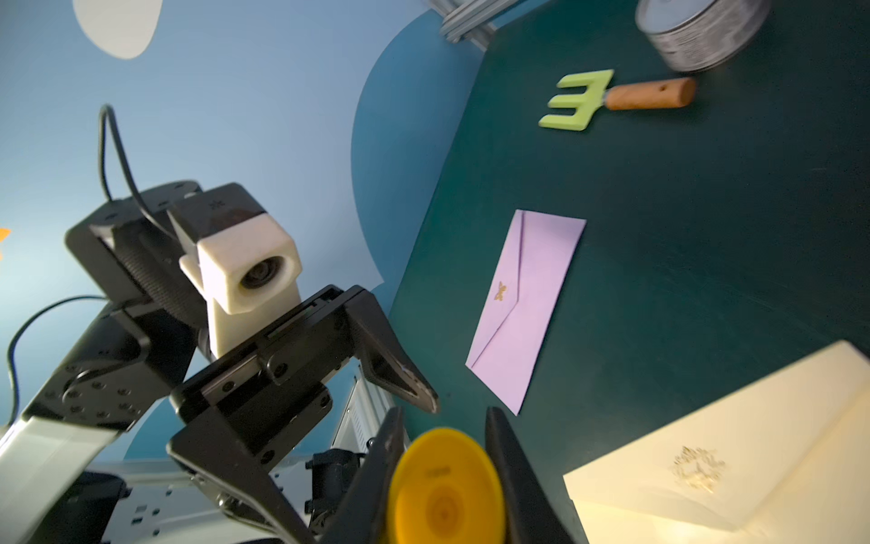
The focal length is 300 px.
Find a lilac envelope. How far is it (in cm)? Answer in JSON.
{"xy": [542, 235], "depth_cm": 38.7}
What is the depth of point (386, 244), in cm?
67.3
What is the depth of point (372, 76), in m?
0.58
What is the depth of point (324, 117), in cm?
56.2
